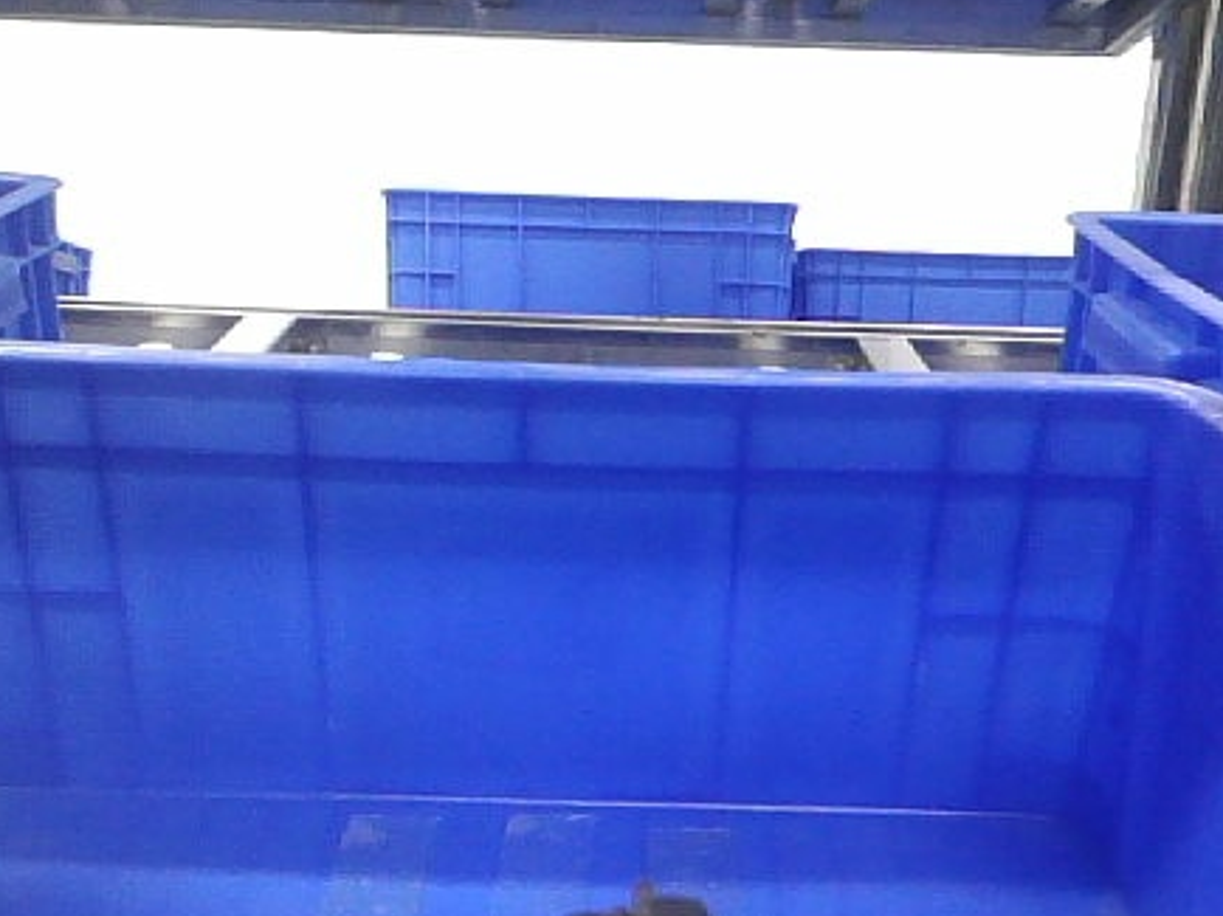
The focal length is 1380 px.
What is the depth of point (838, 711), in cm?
48.1
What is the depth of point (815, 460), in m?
0.437
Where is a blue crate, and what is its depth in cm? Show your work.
Pixel: (488, 255)
Edge pixels: (391, 248), (790, 263)
Span in the image = √((790 − 391)² + (263 − 248)²) = 399 px
Real span ≈ 42.8 cm
Distance from the camera = focal length × real span ÷ span in the image = 1380 × 42.8 ÷ 399 = 148.0 cm
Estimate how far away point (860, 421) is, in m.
0.432
